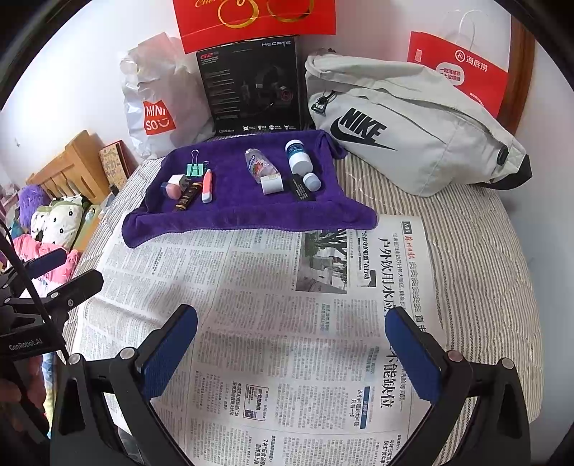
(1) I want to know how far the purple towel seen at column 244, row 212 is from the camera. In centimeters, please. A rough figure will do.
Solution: 29 cm
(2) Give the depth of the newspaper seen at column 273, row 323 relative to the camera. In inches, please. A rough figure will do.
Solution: 9 in
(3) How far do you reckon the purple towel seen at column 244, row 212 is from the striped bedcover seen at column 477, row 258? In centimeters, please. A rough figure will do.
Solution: 36 cm
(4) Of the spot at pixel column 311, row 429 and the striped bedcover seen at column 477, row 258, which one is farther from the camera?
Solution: the striped bedcover seen at column 477, row 258
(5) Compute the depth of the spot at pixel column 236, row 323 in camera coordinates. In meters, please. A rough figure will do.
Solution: 0.23 m
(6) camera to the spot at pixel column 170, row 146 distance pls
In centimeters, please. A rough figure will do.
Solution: 44 cm
